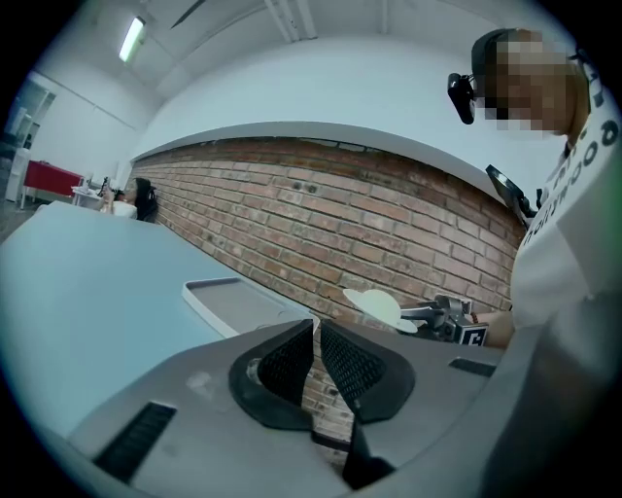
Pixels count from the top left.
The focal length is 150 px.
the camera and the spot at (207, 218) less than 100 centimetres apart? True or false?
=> true
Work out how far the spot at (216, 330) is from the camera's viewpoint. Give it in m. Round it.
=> 0.23 metres.
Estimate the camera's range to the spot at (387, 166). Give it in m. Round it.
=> Roughly 0.51 metres.
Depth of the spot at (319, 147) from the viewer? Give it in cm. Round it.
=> Looks like 59 centimetres.
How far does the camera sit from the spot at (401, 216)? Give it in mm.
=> Roughly 488 millimetres from the viewpoint.
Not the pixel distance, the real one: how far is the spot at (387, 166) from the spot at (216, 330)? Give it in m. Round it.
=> Around 0.75 metres, point to point.
